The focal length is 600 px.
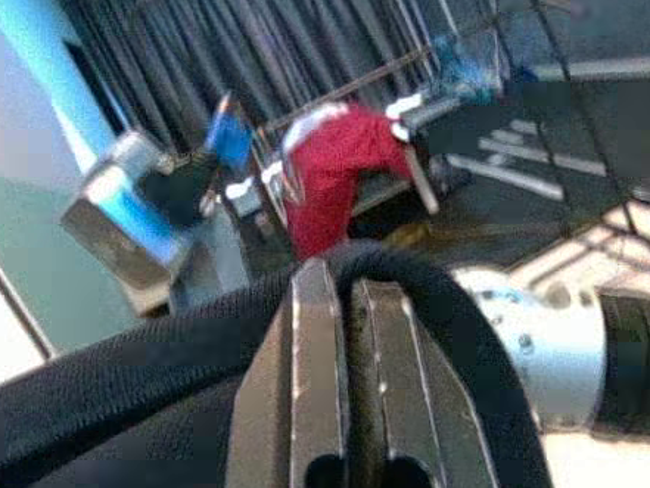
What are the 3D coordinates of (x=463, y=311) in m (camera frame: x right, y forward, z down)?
(0.024, 0.109, 0.012)

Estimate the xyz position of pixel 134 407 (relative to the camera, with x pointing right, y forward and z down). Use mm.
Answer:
(-33, 102, 28)

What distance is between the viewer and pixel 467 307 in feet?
0.360

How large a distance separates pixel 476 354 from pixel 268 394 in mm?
49

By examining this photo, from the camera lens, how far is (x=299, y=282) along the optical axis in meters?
0.090

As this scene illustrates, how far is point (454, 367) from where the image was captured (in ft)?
0.349

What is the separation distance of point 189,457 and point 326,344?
39 millimetres

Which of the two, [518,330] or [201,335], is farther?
[518,330]

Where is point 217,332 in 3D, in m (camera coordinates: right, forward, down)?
(-0.022, 0.122, 0.018)

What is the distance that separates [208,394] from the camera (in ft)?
0.343

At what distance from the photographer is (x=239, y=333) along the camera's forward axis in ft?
0.386

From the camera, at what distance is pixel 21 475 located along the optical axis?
3.89 inches

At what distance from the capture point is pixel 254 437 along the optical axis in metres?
0.068

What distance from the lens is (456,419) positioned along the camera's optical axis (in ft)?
0.230

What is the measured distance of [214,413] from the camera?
10.3 centimetres

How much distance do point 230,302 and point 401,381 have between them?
78 mm

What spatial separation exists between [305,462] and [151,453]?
4.7 cm

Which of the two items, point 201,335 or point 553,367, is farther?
point 553,367
